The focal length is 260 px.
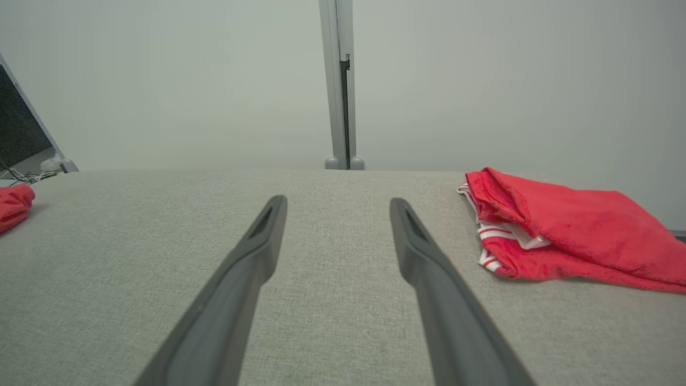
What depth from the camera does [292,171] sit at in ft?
1.44

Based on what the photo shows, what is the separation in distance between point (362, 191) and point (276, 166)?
1.514 feet

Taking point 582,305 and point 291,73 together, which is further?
point 291,73

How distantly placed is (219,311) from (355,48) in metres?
0.61

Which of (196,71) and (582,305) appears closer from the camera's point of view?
(582,305)

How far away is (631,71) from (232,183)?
795 mm

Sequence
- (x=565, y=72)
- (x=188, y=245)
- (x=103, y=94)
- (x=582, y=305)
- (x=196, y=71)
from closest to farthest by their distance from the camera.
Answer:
(x=582, y=305)
(x=188, y=245)
(x=565, y=72)
(x=196, y=71)
(x=103, y=94)

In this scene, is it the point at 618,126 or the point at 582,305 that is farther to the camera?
the point at 618,126

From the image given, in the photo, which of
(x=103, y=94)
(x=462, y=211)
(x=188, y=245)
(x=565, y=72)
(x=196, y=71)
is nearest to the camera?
(x=188, y=245)

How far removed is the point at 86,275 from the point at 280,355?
23.8cm

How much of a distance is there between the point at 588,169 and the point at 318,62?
0.70 meters

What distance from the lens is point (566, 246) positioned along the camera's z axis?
9.08 inches

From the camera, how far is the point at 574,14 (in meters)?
0.47

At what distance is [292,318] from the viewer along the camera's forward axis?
0.699ft

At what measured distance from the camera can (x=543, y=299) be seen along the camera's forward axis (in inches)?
8.50

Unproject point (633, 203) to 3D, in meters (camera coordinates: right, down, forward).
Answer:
(0.347, 0.018, 0.294)

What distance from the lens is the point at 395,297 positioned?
22.3cm

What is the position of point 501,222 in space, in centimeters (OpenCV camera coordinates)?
(17.1, 3.6, 27.7)

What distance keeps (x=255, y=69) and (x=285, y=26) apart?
124mm

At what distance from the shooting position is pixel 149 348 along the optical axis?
199mm

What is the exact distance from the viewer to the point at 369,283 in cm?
23.6

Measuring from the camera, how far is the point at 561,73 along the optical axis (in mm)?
524

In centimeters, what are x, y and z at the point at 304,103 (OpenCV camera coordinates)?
(-9.5, -21.4, 65.4)
